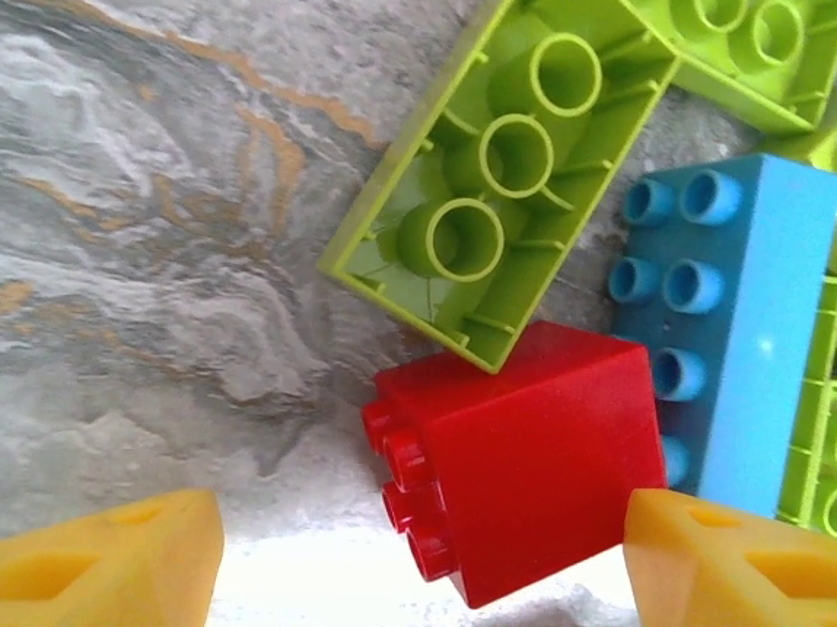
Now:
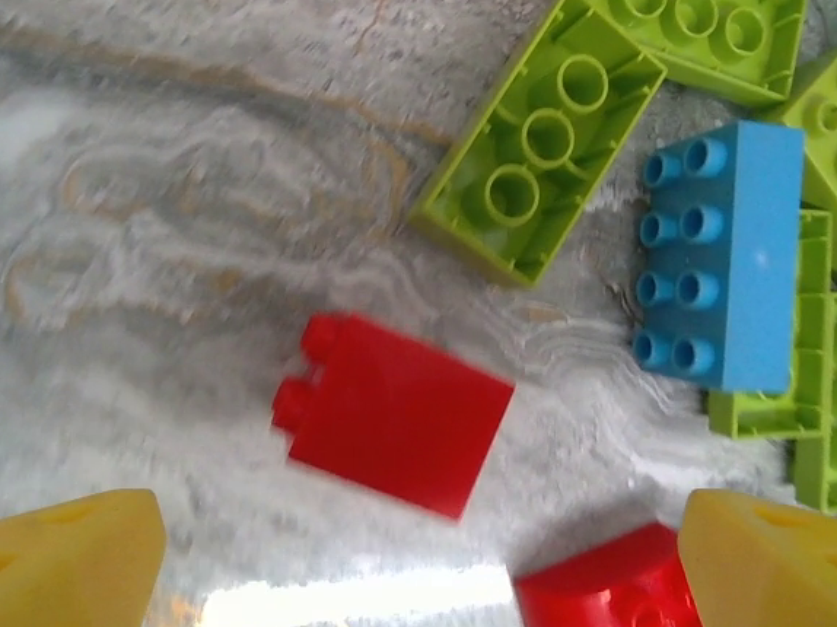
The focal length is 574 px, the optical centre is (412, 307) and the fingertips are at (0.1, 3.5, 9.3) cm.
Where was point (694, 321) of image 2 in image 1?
[666, 413]
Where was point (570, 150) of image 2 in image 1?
[548, 174]
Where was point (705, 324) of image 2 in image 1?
[680, 419]
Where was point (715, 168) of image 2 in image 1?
[723, 215]
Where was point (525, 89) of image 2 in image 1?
[485, 82]
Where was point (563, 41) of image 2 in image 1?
[538, 10]
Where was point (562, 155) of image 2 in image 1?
[536, 181]
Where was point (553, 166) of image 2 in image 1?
[523, 196]
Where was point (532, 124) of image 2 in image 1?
[496, 135]
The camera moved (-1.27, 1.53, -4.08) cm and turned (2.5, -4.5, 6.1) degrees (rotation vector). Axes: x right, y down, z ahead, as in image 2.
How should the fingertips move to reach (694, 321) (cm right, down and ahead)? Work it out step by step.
Match in image 1: (666, 413)
Lens distortion: small
With the camera's turn undone = (666, 413) rotated by (-2.5, 4.5, -6.1) degrees = (736, 412)
Parallax in y = 412 - 321 = 91 px
Pixels from centre = 412 - 307 = 105 px
Depth = (focal length * move down - pixels from centre * move ahead) / parallax = (574 * 1.53 - 105 * (-4.08)) / 91 = (878.22 - (-428.4)) / 91 = 1306.62 / 91 = 14.4 cm
Right of the camera = (x - centre x) * depth / focal length = (694 - 412) * 14.4 / 574 = 7.1 cm
Down from the camera = (y - centre y) * depth / focal length = (321 - 307) * 14.4 / 574 = 0.4 cm
From the fingertips = (right, down, depth) - fingertips = (7.1, 0.4, 14.4) - (0.1, 3.5, 9.3) = (7.0, -3.1, 5.1) cm
Would the fingertips close on that exact spot? no
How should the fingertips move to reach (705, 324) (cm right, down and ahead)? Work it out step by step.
Match in image 1: (680, 419)
Lens distortion: small
With the camera's turn undone = (680, 419) rotated by (-2.5, 4.5, -6.1) degrees = (752, 417)
Parallax in y = 417 - 324 = 93 px
Pixels from centre = 417 - 307 = 110 px
Depth = (focal length * move down - pixels from centre * move ahead) / parallax = (574 * 1.53 - 110 * (-4.08)) / 93 = (878.22 - (-448.8)) / 93 = 1327.02 / 93 = 14.3 cm
Right of the camera = (x - centre x) * depth / focal length = (705 - 412) * 14.3 / 574 = 7.3 cm
Down from the camera = (y - centre y) * depth / focal length = (324 - 307) * 14.3 / 574 = 0.4 cm
From the fingertips = (right, down, depth) - fingertips = (7.3, 0.4, 14.3) - (0.1, 3.5, 9.3) = (7.2, -3.1, 5.0) cm
Would the fingertips close on that exact spot? no
